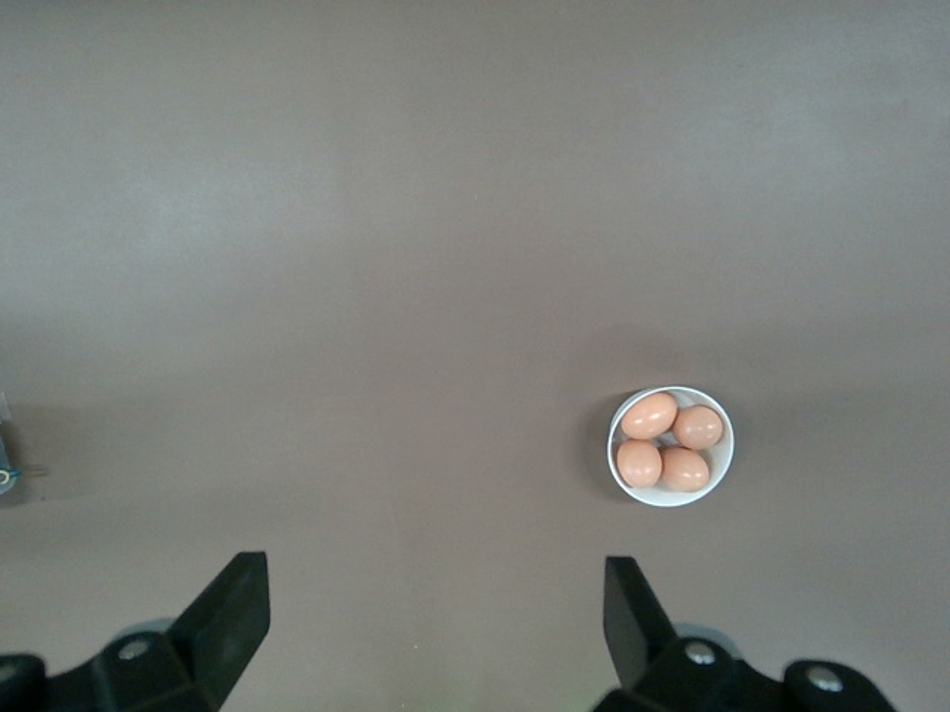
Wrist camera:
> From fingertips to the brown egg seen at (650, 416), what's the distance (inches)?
16.1 in
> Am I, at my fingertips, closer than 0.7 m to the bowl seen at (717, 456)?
yes
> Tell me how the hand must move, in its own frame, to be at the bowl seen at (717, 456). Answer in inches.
right 9.4 in, then down 3.0 in, then forward 14.4 in
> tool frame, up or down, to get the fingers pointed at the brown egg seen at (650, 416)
down
